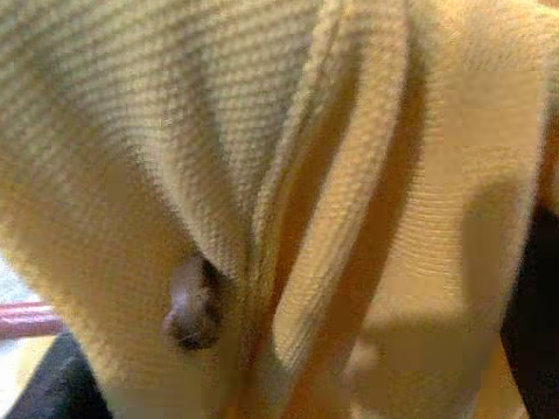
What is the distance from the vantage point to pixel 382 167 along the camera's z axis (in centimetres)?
6.7

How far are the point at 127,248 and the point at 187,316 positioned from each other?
0.012 metres

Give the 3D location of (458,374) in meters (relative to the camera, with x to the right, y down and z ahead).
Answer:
(0.031, 0.028, 0.081)

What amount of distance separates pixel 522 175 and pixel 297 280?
1.40 inches

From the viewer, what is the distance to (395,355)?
0.082 meters

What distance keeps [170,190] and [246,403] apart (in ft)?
0.139

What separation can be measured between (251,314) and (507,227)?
0.040 m

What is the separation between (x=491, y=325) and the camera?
0.075 metres

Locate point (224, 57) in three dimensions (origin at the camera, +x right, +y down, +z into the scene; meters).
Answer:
(-0.006, -0.017, 0.054)

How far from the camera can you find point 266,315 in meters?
0.073

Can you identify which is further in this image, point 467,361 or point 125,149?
point 467,361

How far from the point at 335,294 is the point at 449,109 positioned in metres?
0.033

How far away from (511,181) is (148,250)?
0.052 meters

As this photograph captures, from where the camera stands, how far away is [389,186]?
0.232 feet

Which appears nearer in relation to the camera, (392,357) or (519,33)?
(519,33)

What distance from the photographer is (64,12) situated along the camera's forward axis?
0.170ft

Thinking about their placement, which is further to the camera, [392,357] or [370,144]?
[392,357]

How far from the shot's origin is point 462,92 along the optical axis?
0.208 feet

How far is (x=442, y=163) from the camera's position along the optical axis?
0.227 feet

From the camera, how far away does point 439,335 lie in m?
0.077

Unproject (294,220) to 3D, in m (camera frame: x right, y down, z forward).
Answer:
(0.002, 0.001, 0.066)
